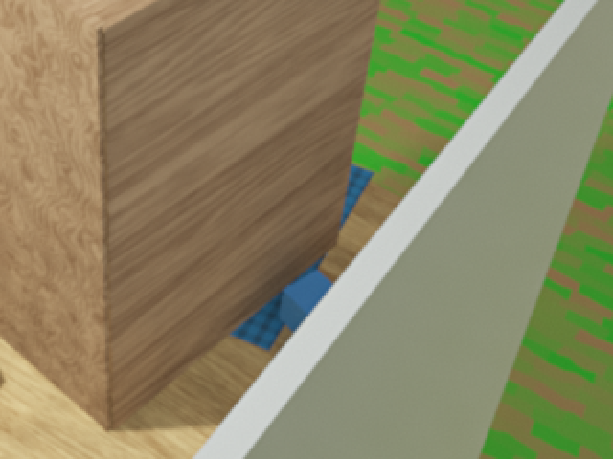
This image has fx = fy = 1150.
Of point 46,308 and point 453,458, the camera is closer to point 46,308.
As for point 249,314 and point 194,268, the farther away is point 249,314.
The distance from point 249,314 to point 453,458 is 0.33 m.
